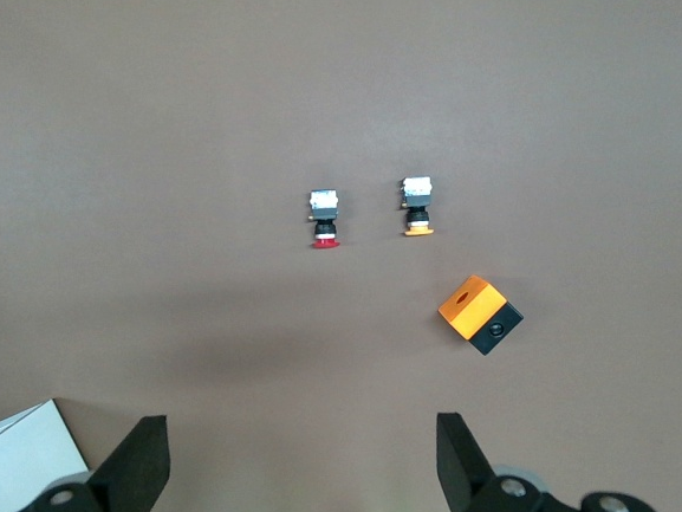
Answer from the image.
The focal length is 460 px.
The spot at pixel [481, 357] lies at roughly 26.4 in from the camera.
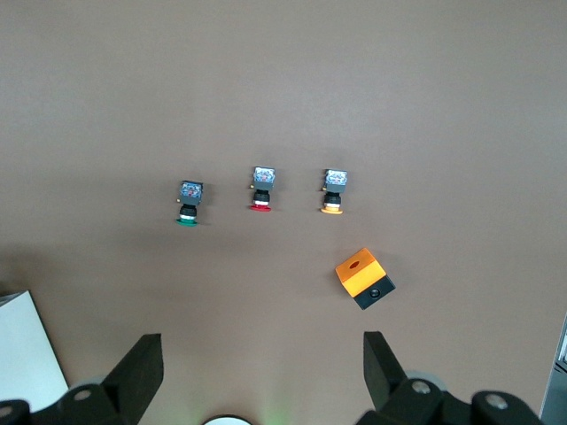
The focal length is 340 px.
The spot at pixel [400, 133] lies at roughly 24.0 in from the camera.
